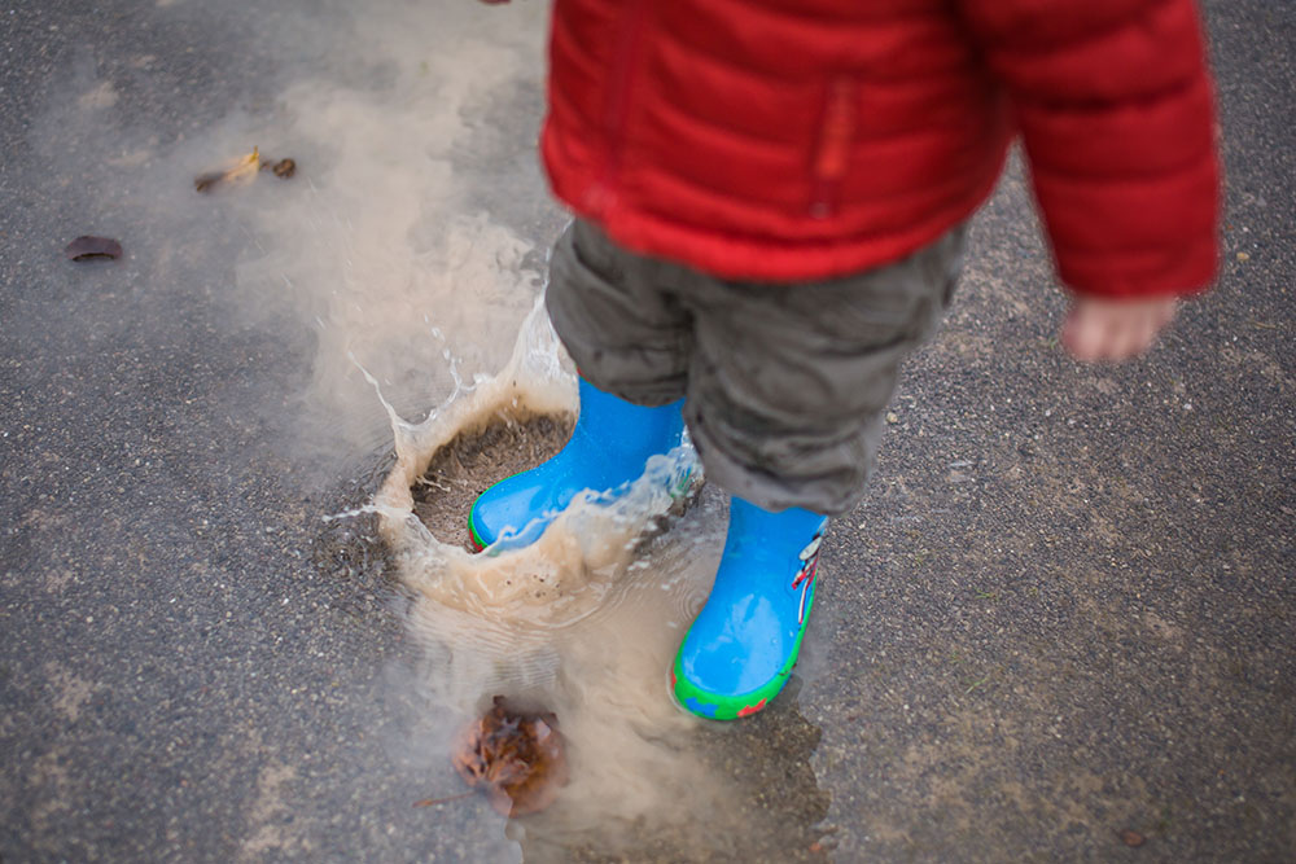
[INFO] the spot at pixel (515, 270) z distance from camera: 1.383 m.
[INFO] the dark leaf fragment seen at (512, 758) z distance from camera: 1.054 m.
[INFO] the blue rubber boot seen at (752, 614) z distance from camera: 1.093 m.
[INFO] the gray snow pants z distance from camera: 0.882 m.
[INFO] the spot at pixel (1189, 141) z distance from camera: 0.733 m.
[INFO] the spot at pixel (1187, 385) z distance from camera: 1.329 m.
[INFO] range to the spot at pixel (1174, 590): 1.174 m.
